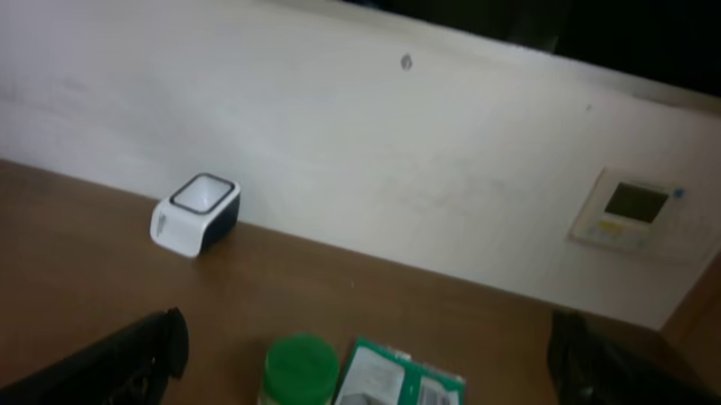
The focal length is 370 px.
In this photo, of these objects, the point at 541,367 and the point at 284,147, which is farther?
the point at 284,147

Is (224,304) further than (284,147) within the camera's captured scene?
No

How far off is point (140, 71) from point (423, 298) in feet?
1.921

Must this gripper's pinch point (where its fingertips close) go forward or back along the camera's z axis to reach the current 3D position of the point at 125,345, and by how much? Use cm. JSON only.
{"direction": "back", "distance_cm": 1.9}

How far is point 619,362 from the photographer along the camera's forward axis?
2.70 inches

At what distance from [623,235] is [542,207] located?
0.142 metres

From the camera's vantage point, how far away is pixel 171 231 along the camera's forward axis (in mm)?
535

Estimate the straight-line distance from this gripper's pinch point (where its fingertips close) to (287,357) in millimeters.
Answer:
248

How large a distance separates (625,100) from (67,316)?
77.0 cm

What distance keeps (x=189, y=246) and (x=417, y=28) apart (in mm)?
456

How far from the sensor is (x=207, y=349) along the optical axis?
404 mm

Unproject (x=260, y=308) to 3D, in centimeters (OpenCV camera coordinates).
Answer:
(-12.7, 14.2, 48.1)

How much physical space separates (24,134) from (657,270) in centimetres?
114.1

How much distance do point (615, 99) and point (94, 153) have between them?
860 mm

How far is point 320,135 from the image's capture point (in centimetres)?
59.4

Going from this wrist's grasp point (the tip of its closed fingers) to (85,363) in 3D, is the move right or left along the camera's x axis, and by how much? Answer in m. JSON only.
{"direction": "left", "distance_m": 0.049}

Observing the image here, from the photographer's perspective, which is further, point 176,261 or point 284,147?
point 284,147

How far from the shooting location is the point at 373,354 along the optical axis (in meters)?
0.427

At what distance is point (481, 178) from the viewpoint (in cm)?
59.1

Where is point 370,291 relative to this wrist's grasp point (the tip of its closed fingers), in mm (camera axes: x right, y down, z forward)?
(20, 107, 475)

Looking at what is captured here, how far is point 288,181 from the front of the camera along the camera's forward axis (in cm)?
63.2

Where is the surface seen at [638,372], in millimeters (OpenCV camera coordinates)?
(51, 31, 65)

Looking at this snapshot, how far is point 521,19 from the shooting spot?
0.533 m

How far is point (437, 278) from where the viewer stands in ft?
2.133

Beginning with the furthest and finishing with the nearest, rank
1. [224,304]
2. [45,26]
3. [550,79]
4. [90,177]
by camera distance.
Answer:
[90,177] > [45,26] > [550,79] > [224,304]

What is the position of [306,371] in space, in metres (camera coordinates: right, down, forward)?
(-0.042, 0.143, 0.305)

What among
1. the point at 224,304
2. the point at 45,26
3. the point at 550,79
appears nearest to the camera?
the point at 224,304
